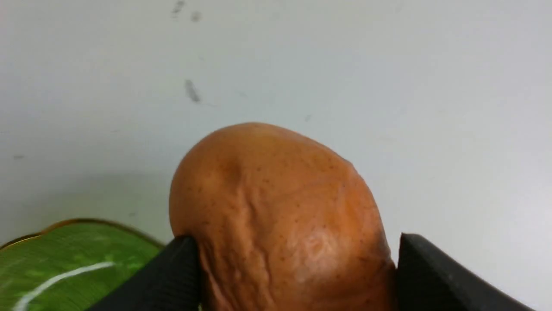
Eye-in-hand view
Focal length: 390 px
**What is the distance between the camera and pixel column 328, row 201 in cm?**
10.0 centimetres

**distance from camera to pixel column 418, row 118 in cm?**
26.6 centimetres

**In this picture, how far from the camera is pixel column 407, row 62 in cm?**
26.9 centimetres

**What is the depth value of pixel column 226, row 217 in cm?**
9.7 centimetres

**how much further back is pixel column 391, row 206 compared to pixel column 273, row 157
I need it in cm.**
16.5 centimetres

